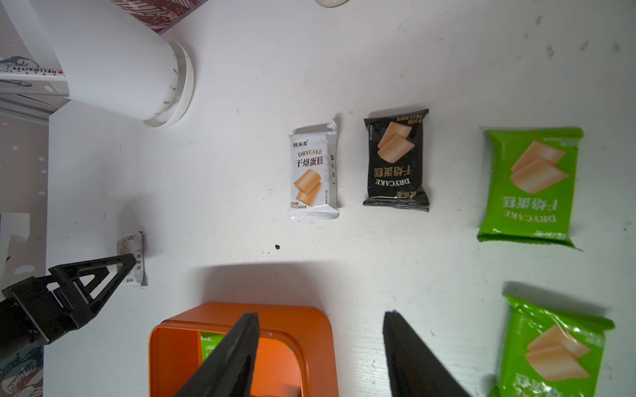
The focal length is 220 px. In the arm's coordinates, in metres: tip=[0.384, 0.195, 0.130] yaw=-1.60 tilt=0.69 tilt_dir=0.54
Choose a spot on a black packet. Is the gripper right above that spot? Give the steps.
Black packet: at (396, 189)
Spot straight below the gripper: (372, 270)
Error right in the picture ≈ 0.023 m
Error up in the picture ≈ 0.066 m
Picture right, in the arm's axes = (cos(yaw), sin(yaw)) = (cos(-1.60), sin(-1.60)) = (-0.029, -1.000)
Picture up, in the arm's axes = (-sin(yaw), cos(yaw)) = (1.000, -0.029)
Move = error right × picture right + error up × picture up = 0.023 × (-0.029, -1.000) + 0.066 × (1.000, -0.029) = (0.065, -0.025) m
Goal = tip + move = (0.384, 0.195) + (0.065, -0.025) = (0.449, 0.170) m
Length of the move = √(0.065² + (-0.025)²) = 0.070 m
Lined up (within 0.02 m)? 0.070 ≥ 0.02, so no
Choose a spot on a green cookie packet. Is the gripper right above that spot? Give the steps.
Green cookie packet: at (531, 196)
Spot straight below the gripper: (372, 270)
Error right in the picture ≈ 0.110 m
Error up in the picture ≈ 0.057 m
Picture right, in the arm's axes = (cos(yaw), sin(yaw)) = (cos(-1.60), sin(-1.60)) = (-0.029, -1.000)
Picture up, in the arm's axes = (-sin(yaw), cos(yaw)) = (1.000, -0.029)
Move = error right × picture right + error up × picture up = 0.110 × (-0.029, -1.000) + 0.057 × (1.000, -0.029) = (0.054, -0.112) m
Goal = tip + move = (0.384, 0.195) + (0.054, -0.112) = (0.438, 0.083) m
Length of the move = √(0.054² + (-0.112)²) = 0.124 m
Lined up (within 0.02 m)? 0.124 ≥ 0.02, so no
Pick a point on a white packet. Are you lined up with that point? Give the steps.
White packet: at (312, 203)
Spot straight below the gripper: (372, 270)
Error right in the picture ≈ -0.053 m
Error up in the picture ≈ 0.056 m
Picture right, in the arm's axes = (cos(yaw), sin(yaw)) = (cos(-1.60), sin(-1.60)) = (-0.029, -1.000)
Picture up, in the arm's axes = (-sin(yaw), cos(yaw)) = (1.000, -0.029)
Move = error right × picture right + error up × picture up = -0.053 × (-0.029, -1.000) + 0.056 × (1.000, -0.029) = (0.058, 0.051) m
Goal = tip + move = (0.384, 0.195) + (0.058, 0.051) = (0.442, 0.246) m
Length of the move = √(0.058² + 0.051²) = 0.077 m
Lined up (within 0.02 m)? 0.077 ≥ 0.02, so no
